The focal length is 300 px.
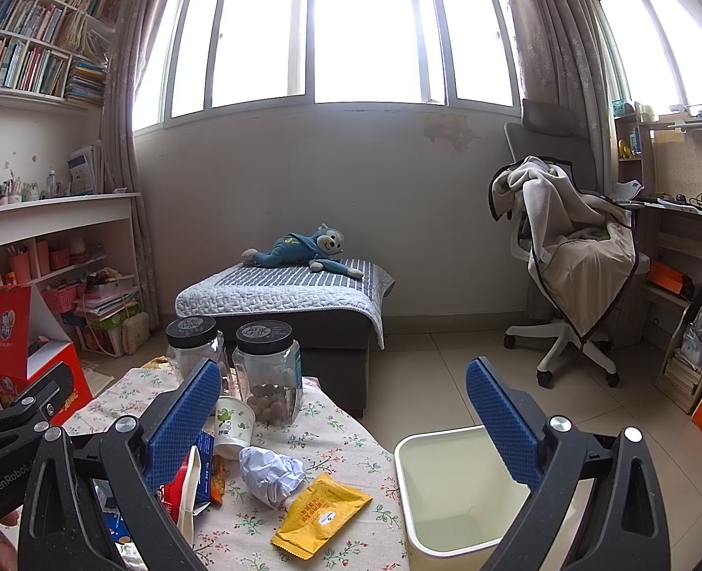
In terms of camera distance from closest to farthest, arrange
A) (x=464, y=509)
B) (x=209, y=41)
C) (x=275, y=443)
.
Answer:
(x=275, y=443) → (x=464, y=509) → (x=209, y=41)

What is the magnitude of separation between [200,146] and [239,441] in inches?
52.13

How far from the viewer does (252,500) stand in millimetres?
307

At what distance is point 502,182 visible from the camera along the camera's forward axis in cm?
101.8

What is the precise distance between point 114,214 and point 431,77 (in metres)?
1.607

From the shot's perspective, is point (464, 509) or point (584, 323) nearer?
point (464, 509)

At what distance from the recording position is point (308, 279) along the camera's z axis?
867 millimetres

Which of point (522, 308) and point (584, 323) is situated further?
point (522, 308)

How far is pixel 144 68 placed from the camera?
0.985 metres

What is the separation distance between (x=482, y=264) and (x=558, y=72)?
3.594 feet

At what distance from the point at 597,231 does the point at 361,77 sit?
3.914ft

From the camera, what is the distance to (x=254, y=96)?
3.857ft

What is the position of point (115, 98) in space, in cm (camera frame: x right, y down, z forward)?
(-115.3, -91.1, 91.7)

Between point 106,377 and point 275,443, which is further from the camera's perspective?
point 106,377

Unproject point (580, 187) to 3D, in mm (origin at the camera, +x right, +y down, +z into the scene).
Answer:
(1049, -434, 1029)

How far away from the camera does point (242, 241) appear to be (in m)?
1.312

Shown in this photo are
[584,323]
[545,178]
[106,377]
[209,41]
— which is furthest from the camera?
[209,41]

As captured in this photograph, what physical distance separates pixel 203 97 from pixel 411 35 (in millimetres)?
1070

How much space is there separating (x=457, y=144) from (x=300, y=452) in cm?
130.1

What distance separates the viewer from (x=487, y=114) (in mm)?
1140

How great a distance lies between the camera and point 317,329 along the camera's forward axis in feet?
2.432

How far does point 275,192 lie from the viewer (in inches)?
49.39

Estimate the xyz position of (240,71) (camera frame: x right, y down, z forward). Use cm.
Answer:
(-53.4, -104.3, 113.1)
